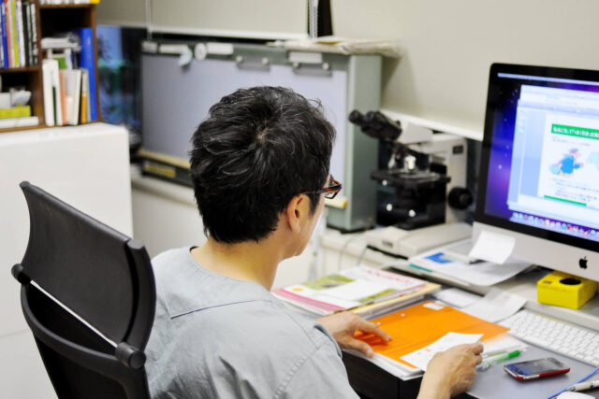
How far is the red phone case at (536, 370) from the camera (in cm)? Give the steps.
Edge pixels: (507, 374), (565, 364)
True size ≈ 11.9 cm
Size in pixels = √((565 - 507)² + (374 - 364)²) = 59 px
Focal length ≈ 720 px
Depth = focal length · true size / size in pixels = 720 · 11.9 / 59 = 145.2 cm
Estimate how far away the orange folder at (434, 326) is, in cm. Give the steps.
Edge pixels: (356, 337), (507, 329)
True size ≈ 35.4 cm
Size in pixels = √((507 - 356)² + (337 - 329)²) = 151 px
Depth = focal length · true size / size in pixels = 720 · 35.4 / 151 = 168.8 cm
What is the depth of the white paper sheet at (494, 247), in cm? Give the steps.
Edge pixels: (474, 243), (512, 252)
True size ≈ 10.3 cm
Size in pixels = √((512 - 474)² + (252 - 243)²) = 39 px
Depth = focal length · true size / size in pixels = 720 · 10.3 / 39 = 190.2 cm
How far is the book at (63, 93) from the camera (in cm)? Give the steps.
Edge pixels: (61, 69), (65, 125)
True size ≈ 21.4 cm
Size in pixels = √((65 - 61)² + (125 - 69)²) = 56 px
Depth = focal length · true size / size in pixels = 720 · 21.4 / 56 = 275.1 cm
